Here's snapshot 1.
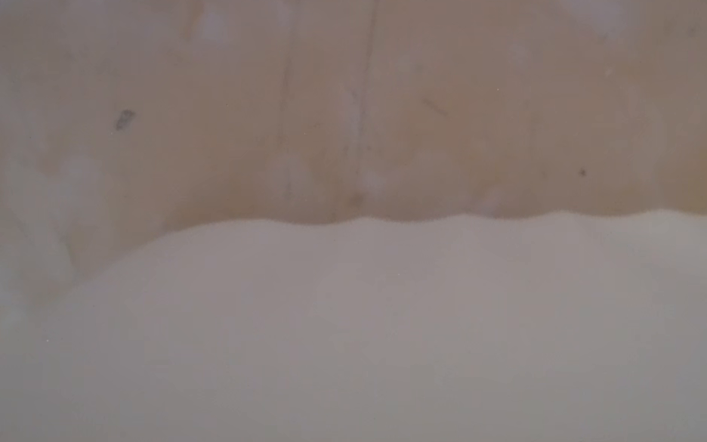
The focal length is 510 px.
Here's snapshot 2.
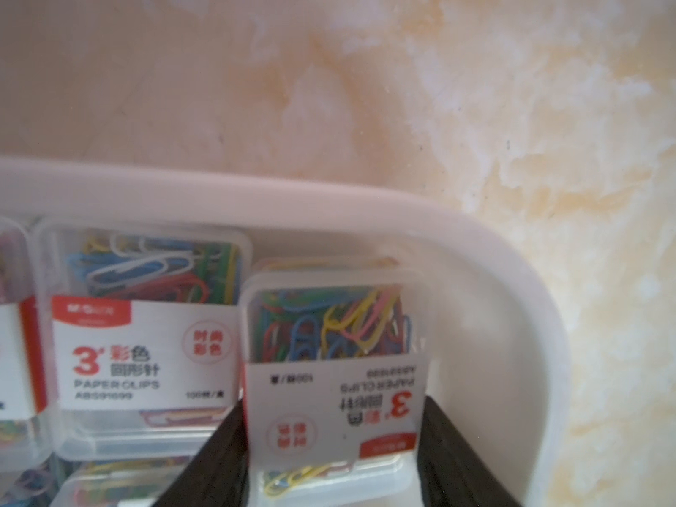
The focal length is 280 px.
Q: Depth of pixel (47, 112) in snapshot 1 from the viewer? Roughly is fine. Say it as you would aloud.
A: Four inches.
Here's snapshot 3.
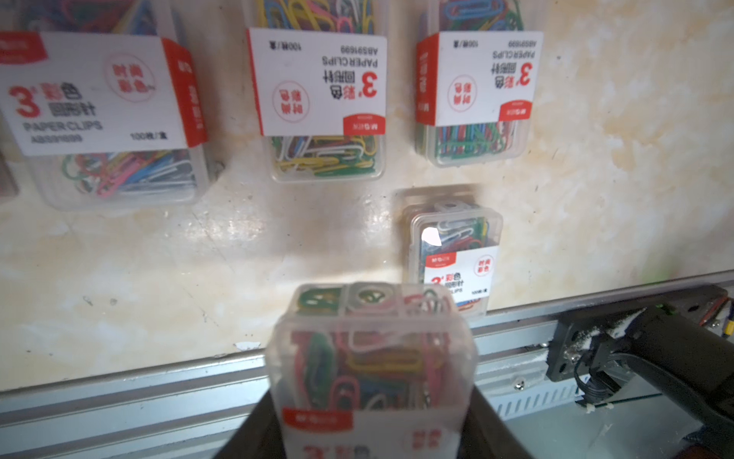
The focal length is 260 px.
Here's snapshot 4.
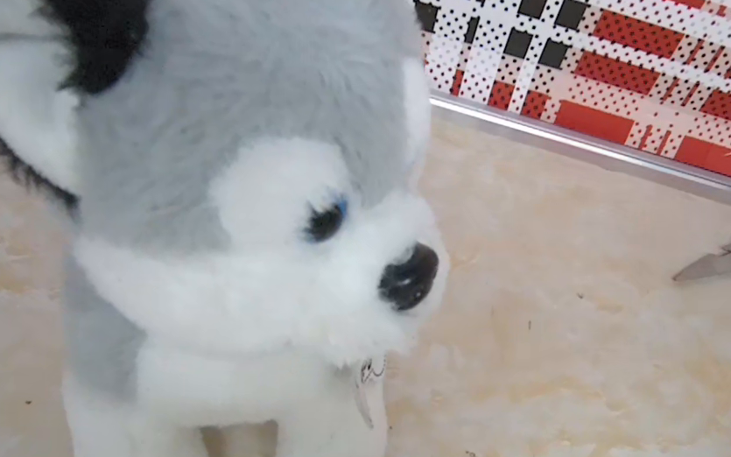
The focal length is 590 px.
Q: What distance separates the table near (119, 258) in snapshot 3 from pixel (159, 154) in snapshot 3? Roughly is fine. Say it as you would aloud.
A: Three inches.
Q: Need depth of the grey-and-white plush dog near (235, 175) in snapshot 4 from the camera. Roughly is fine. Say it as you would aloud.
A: Five inches.
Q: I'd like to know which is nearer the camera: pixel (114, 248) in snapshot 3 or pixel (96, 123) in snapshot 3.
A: Pixel (96, 123) in snapshot 3.
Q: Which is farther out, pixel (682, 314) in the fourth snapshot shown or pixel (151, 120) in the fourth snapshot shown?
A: Pixel (682, 314) in the fourth snapshot shown.
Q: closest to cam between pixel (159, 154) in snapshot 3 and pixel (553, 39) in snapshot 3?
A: Pixel (159, 154) in snapshot 3.
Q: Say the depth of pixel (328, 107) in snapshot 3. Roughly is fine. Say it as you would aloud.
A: Four inches.
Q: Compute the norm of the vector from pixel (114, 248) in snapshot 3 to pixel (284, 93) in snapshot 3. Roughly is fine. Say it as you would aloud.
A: Four inches.
